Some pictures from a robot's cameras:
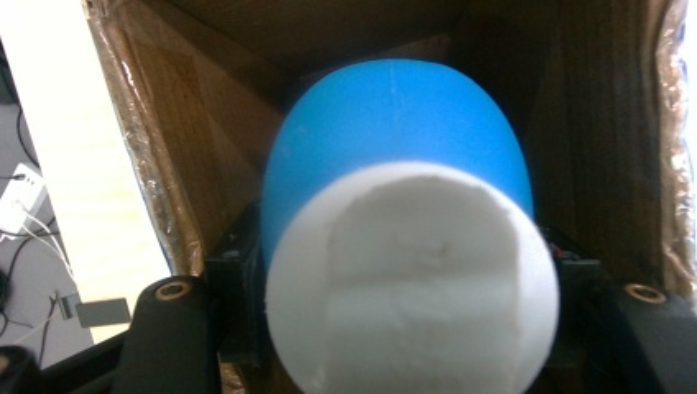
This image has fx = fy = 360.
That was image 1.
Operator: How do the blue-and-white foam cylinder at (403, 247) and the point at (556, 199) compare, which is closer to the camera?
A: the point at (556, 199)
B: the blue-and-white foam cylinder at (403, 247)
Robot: B
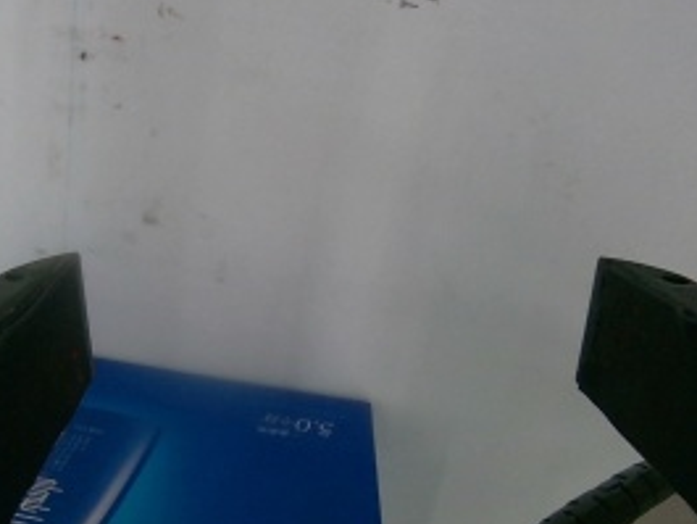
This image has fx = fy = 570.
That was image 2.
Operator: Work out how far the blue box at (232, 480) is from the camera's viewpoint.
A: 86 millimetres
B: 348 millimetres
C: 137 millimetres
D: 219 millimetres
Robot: D
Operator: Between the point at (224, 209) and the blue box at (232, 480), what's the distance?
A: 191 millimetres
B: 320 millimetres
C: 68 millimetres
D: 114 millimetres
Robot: D
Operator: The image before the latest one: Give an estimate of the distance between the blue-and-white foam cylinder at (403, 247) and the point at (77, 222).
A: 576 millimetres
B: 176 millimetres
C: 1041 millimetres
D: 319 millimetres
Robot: D
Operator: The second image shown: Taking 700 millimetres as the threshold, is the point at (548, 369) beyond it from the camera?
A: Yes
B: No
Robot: B
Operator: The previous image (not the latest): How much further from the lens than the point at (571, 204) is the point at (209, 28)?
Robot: 20 millimetres
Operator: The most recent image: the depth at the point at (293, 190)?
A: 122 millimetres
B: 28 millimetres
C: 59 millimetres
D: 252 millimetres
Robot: D
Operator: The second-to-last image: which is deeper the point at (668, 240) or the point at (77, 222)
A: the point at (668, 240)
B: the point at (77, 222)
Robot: B
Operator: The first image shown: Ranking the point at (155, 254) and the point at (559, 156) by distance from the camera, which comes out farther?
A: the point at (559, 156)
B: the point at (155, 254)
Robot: B
